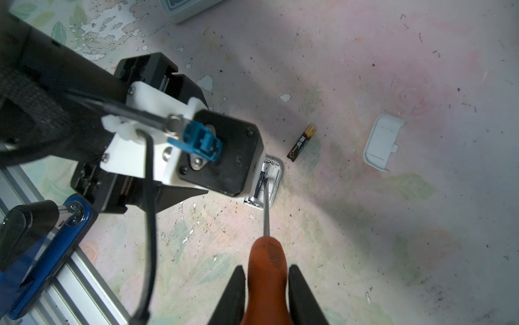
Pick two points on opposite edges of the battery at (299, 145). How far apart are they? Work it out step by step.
True size ≈ 4.4 cm
Edges: (289, 159), (314, 126)
Apparent size = √((314 - 289)² + (159 - 126)²) = 41 px
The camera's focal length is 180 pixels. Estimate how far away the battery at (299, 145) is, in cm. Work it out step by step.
Depth = focal length × true size / apparent size = 180 × 4.4 / 41 = 19.3 cm
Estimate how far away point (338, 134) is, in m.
0.21
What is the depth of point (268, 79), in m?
0.22
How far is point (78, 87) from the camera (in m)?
0.09
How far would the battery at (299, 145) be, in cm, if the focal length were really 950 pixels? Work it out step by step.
Depth = focal length × true size / apparent size = 950 × 4.4 / 41 = 102.0 cm
